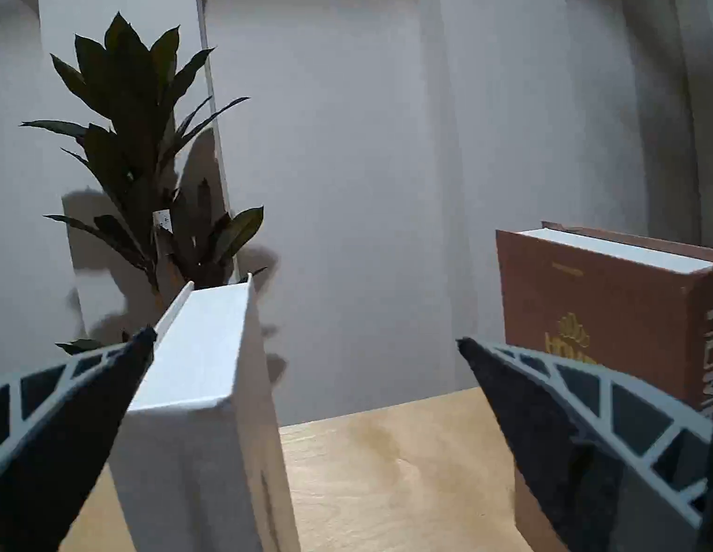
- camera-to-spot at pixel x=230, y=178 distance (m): 1.55
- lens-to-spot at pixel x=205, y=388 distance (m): 0.14
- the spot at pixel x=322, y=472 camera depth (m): 0.51
